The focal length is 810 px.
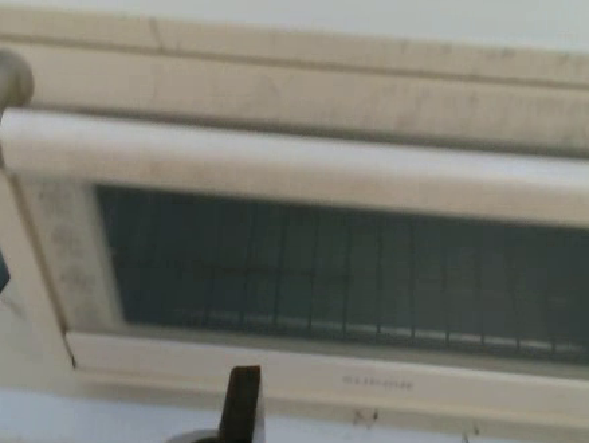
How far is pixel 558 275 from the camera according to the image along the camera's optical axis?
396 millimetres

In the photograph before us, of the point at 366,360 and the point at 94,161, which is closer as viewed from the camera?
the point at 94,161

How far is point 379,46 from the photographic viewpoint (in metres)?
0.33

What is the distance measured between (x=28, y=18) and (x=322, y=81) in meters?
0.12

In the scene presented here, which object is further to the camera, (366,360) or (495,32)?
(366,360)

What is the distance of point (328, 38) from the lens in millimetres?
326

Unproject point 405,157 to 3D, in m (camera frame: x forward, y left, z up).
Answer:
(0.317, -0.043, 0.025)

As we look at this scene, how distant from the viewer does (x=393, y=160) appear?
1.035ft

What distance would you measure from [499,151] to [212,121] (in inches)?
4.95

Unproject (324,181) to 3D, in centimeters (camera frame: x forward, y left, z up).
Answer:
(31.5, -1.1, 1.5)

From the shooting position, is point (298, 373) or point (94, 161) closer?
point (94, 161)

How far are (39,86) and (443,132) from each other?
173 millimetres

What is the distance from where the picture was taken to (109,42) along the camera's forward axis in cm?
33.1

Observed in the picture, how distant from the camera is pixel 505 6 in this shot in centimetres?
33.6

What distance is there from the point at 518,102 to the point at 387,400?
0.21 m

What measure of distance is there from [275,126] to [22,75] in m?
0.11

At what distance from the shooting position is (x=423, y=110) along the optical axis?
344 millimetres

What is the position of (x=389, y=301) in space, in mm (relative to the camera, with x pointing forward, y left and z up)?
(429, -51, -42)

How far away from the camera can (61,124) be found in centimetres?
31.5

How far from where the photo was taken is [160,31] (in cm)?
32.7
